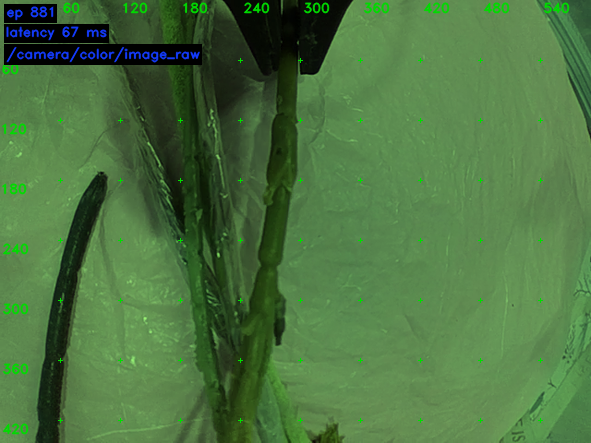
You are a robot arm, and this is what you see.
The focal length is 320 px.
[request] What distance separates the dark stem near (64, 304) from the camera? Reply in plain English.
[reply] It's about 7.4 centimetres away.
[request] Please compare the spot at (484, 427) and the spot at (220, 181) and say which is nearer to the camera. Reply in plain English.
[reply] the spot at (220, 181)
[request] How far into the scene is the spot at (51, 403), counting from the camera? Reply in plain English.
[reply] Depth: 6.7 centimetres.
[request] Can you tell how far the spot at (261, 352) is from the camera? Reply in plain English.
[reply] Close to 7.2 centimetres.
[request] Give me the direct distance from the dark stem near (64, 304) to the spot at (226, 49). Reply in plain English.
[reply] Close to 9.6 centimetres.
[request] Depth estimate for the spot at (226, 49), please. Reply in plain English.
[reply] About 9.3 centimetres.
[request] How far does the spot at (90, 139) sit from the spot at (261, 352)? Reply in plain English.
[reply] It comes to 7.9 centimetres.
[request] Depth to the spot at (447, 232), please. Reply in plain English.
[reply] Approximately 12.4 centimetres.
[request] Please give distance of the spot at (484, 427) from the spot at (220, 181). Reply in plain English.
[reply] Looks like 21.2 centimetres.
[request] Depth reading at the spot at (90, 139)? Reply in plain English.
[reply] I'd estimate 8.0 centimetres.
